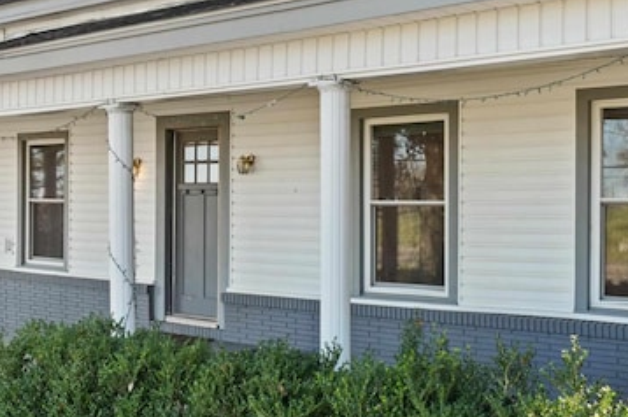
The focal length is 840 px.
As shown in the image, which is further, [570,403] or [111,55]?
[111,55]

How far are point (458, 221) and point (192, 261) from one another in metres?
3.76

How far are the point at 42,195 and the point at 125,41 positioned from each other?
5.24 metres

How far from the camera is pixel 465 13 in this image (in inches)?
214

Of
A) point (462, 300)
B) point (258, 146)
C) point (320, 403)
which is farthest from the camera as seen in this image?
point (258, 146)

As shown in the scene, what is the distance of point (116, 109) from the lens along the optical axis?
784 cm

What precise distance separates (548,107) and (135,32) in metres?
3.65

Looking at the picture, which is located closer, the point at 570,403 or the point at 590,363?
the point at 570,403

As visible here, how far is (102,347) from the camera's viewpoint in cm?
583

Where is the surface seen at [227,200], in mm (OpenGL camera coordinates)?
(-1010, 91, -9698)

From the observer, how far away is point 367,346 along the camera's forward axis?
847 centimetres

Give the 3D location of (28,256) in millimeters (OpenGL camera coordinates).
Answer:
(-4104, -695, -11974)

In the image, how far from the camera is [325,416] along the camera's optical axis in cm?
464

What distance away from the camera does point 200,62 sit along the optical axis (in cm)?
703

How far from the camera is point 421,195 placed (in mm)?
8331

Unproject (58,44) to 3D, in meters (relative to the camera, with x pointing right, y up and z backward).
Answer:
(-2.36, 1.52, -7.71)

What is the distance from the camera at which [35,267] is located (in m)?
11.8

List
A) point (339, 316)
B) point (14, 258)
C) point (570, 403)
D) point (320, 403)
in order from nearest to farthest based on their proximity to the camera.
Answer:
point (570, 403) < point (320, 403) < point (339, 316) < point (14, 258)

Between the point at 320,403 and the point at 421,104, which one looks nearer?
the point at 320,403

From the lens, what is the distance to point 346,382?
4456mm

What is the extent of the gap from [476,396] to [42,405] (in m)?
3.13

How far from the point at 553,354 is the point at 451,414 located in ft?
11.8

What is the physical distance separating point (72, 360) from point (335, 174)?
2320 millimetres
